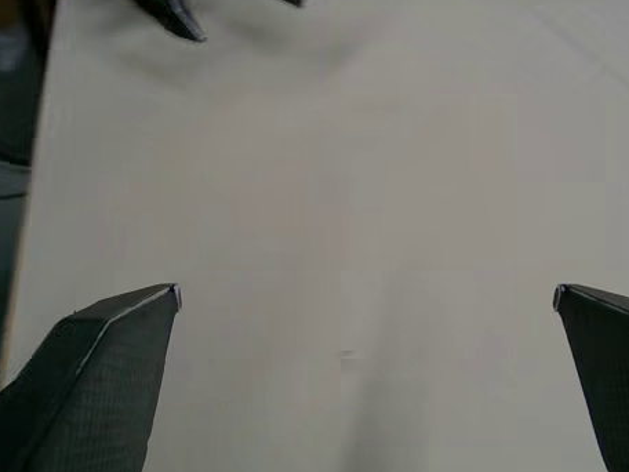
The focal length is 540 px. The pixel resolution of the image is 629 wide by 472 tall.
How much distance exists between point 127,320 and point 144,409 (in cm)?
1.5

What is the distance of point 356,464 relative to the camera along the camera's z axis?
6.71 inches

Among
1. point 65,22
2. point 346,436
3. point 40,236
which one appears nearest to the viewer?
point 346,436

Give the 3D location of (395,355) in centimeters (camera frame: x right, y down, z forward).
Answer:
(3.0, 4.4, 19.9)

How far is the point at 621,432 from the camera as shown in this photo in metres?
0.077

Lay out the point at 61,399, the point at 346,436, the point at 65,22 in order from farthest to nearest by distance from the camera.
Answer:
the point at 65,22
the point at 346,436
the point at 61,399

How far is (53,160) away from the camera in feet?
0.879

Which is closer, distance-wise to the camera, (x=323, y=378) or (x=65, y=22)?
(x=323, y=378)

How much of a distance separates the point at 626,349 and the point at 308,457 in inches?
4.60

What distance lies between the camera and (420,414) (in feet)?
0.601

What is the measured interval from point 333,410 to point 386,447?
2.1 centimetres

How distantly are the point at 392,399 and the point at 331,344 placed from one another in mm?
30

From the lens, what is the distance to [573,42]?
1.422 ft

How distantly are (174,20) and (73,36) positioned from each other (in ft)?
0.254

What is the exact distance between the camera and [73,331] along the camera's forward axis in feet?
0.242

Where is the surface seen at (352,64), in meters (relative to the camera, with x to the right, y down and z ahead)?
(0.025, -0.113, 0.358)

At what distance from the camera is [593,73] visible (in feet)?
1.293

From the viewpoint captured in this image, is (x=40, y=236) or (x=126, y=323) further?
(x=40, y=236)

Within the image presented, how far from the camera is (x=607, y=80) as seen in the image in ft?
1.276

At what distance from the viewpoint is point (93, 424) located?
6.8cm

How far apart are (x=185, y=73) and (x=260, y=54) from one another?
52mm

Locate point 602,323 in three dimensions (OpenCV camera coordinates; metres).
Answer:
(0.047, 0.014, 0.086)

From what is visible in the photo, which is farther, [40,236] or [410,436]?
[40,236]
